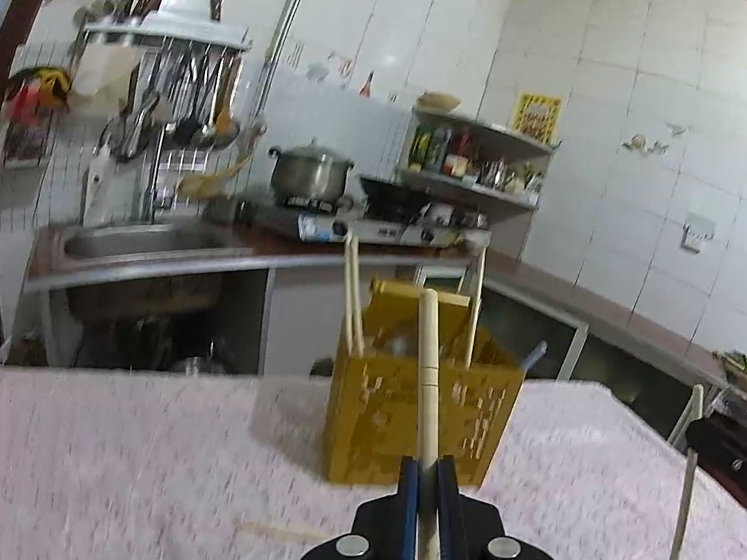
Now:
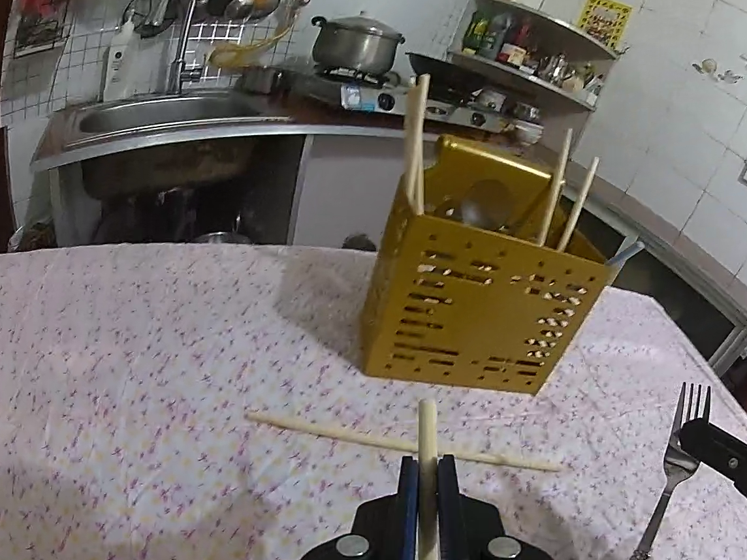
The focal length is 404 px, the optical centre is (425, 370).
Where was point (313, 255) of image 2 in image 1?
[280, 386]
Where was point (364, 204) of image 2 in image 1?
[325, 330]
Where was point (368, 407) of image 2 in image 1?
[333, 508]
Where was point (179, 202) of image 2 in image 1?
[157, 330]
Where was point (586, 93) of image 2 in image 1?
[527, 193]
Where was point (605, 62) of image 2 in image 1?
[542, 159]
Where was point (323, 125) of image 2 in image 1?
[284, 256]
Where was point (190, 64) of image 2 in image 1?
[161, 193]
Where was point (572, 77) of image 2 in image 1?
[513, 179]
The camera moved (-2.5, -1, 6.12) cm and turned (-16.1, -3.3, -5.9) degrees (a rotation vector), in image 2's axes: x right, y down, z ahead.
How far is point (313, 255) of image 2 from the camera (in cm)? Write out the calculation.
In image 1: (280, 386)
Lens distortion: small
With the camera's turn undone = (280, 386) rotated by (16.1, 3.3, 5.9) degrees = (306, 257)
Disparity in x = 306 - 313 = -7 px, too small to triangulate
Depth by eye ≈ 37.6 cm
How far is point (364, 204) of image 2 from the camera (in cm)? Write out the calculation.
In image 1: (325, 330)
Lens distortion: too large to triangulate
Depth by eye ≈ 112.8 cm
